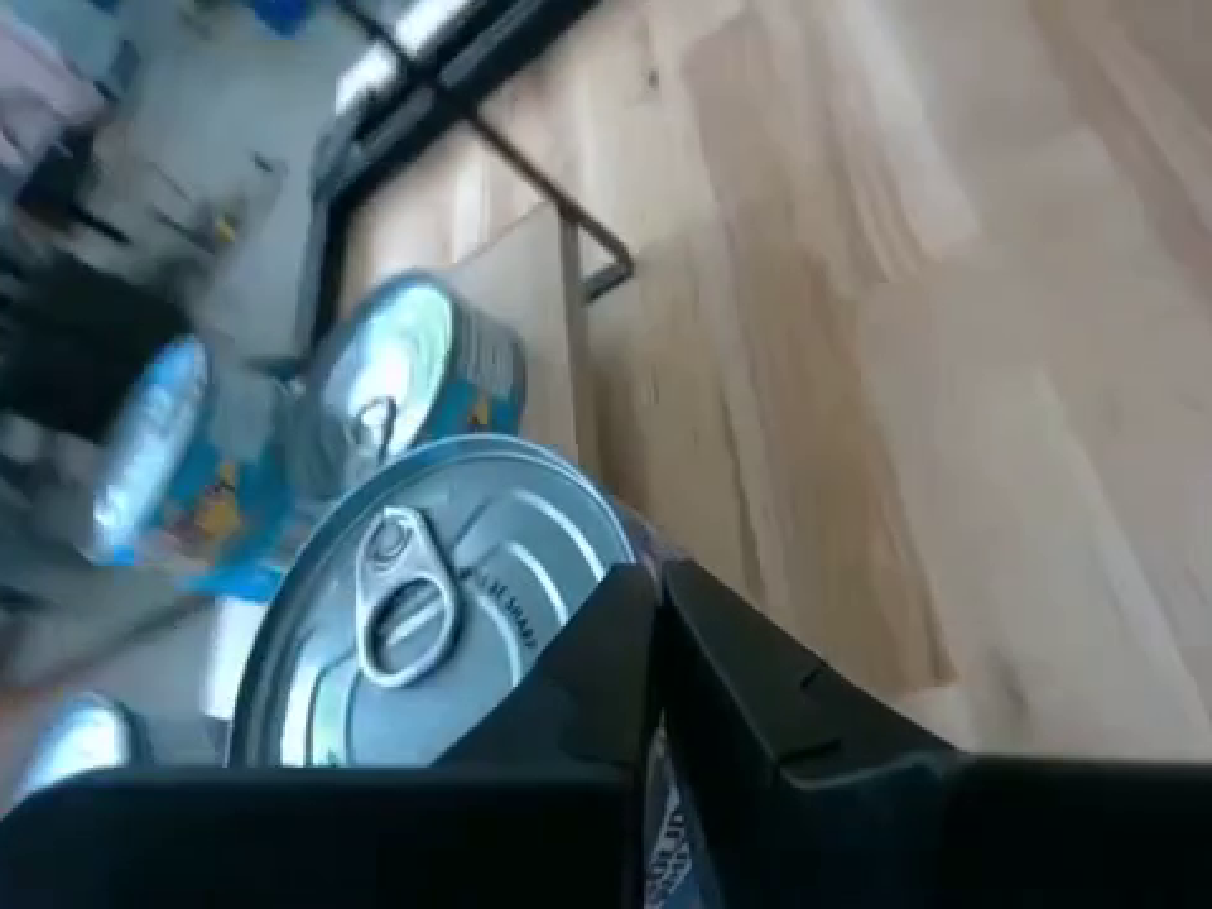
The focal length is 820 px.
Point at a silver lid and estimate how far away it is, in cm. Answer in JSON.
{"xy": [155, 427], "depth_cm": 29.3}
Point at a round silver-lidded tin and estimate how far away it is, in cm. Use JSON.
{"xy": [463, 551], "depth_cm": 13.7}
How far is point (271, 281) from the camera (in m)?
2.938
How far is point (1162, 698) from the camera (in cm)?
16.4
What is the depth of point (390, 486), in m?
0.151
